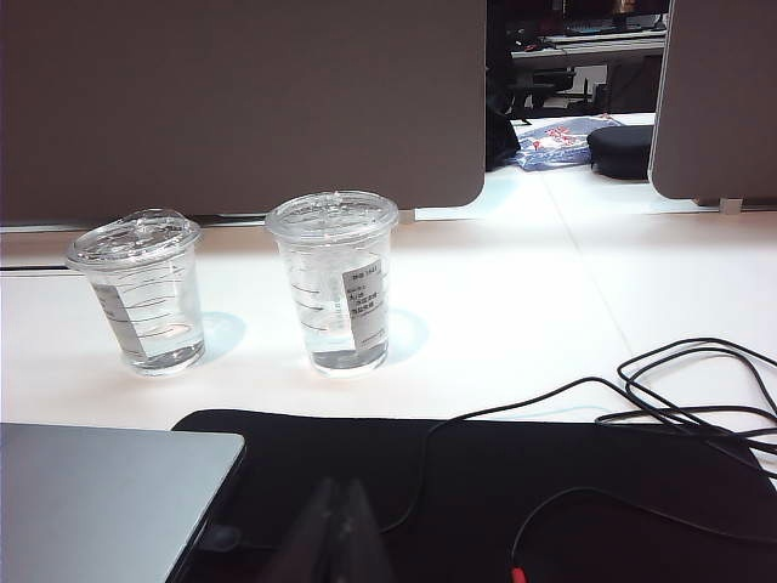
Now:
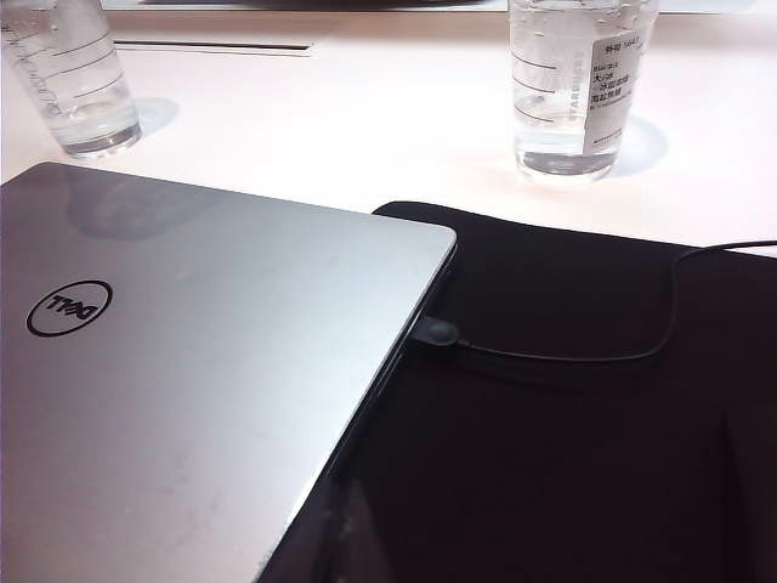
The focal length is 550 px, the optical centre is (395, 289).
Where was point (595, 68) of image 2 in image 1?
[348, 291]
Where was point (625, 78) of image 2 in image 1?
[374, 294]
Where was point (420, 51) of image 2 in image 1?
[237, 262]
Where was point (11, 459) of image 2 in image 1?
out of view
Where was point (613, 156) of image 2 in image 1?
[385, 347]
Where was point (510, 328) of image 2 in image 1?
[290, 521]
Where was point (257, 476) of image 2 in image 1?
out of view
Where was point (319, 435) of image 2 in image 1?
out of view
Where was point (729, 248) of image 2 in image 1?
[467, 417]
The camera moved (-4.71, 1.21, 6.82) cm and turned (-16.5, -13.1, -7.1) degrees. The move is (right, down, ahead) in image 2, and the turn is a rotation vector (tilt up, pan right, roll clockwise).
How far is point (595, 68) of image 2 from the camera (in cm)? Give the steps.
In image 1: (348, 291)
Lens distortion: small
Without the rotation = (348, 291) rotated by (16.5, 13.1, 7.1) degrees = (486, 129)
Disparity in x = 486 - 595 = -109 px
Pixels from centre = 486 - 395 = 91 px
Depth = (focal length · move right - pixels from centre · move ahead) / disparity = (550 · (-4.71) - 91 · 6.82) / (-109) = (-2590.5 - 620.62) / (-109) = -3211.12 / (-109) = 29.5 cm
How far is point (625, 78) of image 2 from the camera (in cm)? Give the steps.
In image 1: (374, 294)
Lens distortion: small
Without the rotation = (374, 294) rotated by (16.5, 13.1, 7.1) degrees = (513, 135)
Disparity in x = 513 - 625 = -112 px
Pixels from centre = 513 - 395 = 118 px
Depth = (focal length · move right - pixels from centre · move ahead) / disparity = (550 · (-4.71) - 118 · 6.82) / (-112) = (-2590.5 - 804.76) / (-112) = -3395.26 / (-112) = 30.3 cm
